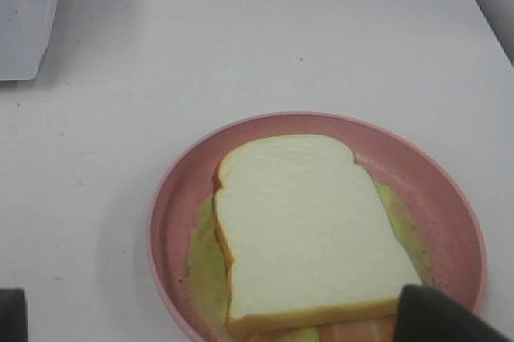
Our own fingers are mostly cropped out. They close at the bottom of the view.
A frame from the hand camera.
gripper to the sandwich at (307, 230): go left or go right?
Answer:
right
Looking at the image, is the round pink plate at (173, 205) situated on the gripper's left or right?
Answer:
left
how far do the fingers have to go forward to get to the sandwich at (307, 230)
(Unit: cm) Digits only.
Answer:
23.5
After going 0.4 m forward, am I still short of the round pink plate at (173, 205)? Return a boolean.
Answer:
false
